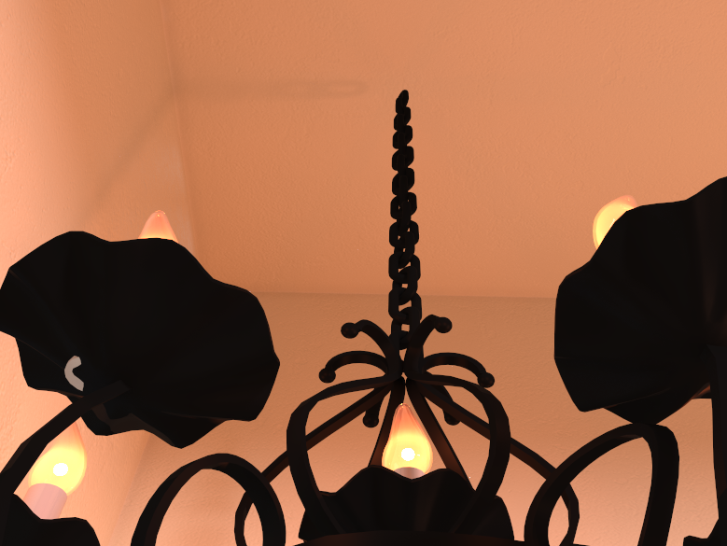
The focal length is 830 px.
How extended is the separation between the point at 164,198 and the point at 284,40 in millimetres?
299

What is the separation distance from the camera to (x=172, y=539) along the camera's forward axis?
1042mm

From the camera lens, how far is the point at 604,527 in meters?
1.05

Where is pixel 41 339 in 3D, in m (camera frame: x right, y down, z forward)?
(-0.15, 0.03, 0.39)

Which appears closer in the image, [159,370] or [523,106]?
[159,370]

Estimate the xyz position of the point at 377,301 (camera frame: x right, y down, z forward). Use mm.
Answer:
(26, 53, 1512)

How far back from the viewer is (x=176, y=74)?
1.31 metres

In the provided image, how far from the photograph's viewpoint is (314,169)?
1390 millimetres

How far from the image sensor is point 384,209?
4.69 ft

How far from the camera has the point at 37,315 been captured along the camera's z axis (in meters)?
0.40

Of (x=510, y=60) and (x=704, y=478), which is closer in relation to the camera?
(x=704, y=478)

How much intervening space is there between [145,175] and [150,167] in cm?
3

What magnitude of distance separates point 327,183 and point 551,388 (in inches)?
19.8

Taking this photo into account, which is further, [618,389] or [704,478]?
[704,478]

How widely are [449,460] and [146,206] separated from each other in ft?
2.29

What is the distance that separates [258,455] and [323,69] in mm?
592

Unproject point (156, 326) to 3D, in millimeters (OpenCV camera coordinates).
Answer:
(-94, 24, 378)

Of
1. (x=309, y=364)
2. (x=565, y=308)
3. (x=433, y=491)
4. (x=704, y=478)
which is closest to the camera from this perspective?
(x=565, y=308)

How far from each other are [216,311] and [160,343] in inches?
1.2

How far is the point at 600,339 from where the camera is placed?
362 mm

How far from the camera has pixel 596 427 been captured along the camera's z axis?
48.0 inches

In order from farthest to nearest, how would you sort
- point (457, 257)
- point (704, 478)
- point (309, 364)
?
point (457, 257) > point (309, 364) > point (704, 478)

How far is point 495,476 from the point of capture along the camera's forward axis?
46 cm
